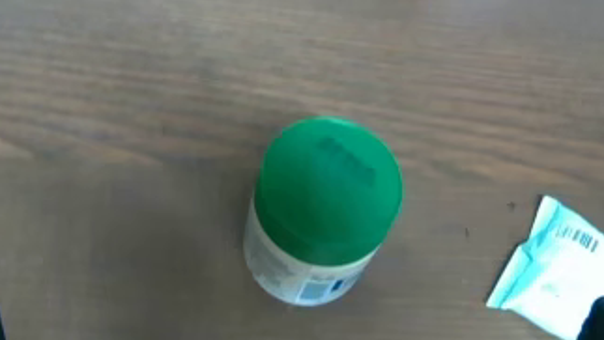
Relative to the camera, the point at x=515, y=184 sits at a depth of 39.3 cm.
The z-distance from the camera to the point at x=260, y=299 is 32.8 cm.
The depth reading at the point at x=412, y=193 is 37.7 cm.
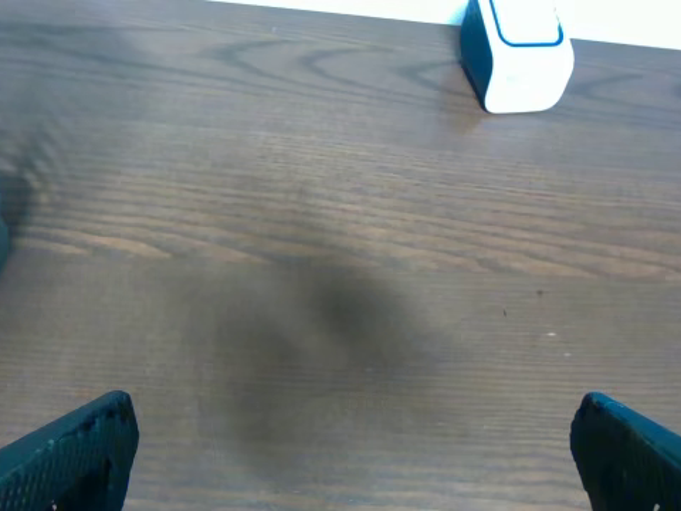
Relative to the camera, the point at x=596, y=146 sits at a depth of 46.5 cm.
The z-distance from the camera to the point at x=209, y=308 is 33.2 cm.
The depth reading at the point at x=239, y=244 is 36.3 cm.
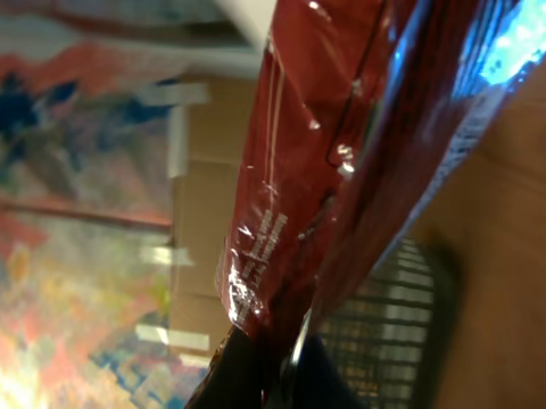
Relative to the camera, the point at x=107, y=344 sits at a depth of 115.4 cm.
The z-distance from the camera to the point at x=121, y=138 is 99.3 cm.
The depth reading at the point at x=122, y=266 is 109.0 cm.
